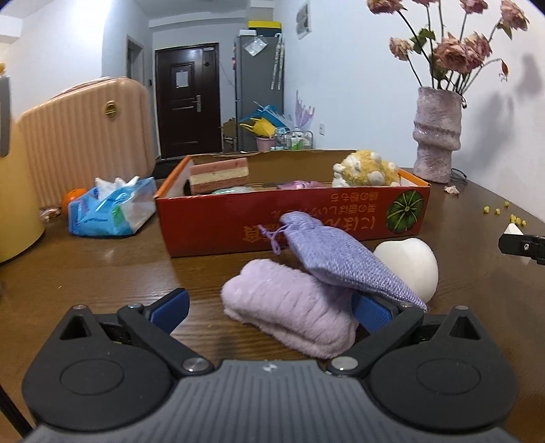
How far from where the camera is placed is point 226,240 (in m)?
0.265

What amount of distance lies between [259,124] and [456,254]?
2.504m

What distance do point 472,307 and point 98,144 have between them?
588 millimetres

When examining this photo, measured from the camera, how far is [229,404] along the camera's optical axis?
44 millimetres

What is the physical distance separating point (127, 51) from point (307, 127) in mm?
2624

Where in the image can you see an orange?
(73, 197)

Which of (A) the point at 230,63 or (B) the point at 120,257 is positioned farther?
(A) the point at 230,63

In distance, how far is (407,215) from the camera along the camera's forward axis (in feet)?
0.947

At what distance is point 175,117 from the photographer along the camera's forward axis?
13.514 feet

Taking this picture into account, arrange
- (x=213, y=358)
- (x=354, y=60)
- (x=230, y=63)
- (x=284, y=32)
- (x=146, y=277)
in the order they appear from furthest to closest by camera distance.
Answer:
1. (x=230, y=63)
2. (x=284, y=32)
3. (x=354, y=60)
4. (x=146, y=277)
5. (x=213, y=358)

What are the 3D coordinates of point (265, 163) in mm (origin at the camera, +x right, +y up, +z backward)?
(-11, 117, -457)

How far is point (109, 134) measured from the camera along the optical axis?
366 mm

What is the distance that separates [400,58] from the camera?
48.3 centimetres

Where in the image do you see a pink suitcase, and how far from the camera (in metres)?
(85, 143), 0.357 metres

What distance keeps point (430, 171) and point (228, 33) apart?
4585 millimetres

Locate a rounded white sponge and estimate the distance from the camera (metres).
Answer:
(408,265), 0.168 metres

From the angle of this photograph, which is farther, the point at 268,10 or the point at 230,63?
the point at 230,63

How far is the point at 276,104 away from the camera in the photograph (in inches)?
108.98

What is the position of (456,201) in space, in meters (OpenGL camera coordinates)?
(0.386, 0.054, -0.429)

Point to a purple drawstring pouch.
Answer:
[340,259]

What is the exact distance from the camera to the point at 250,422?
0.130ft

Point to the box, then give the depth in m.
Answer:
(218, 224), 0.255 m

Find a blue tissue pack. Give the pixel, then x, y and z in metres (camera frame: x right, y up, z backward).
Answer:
[109, 208], at (-0.226, 0.027, -0.302)
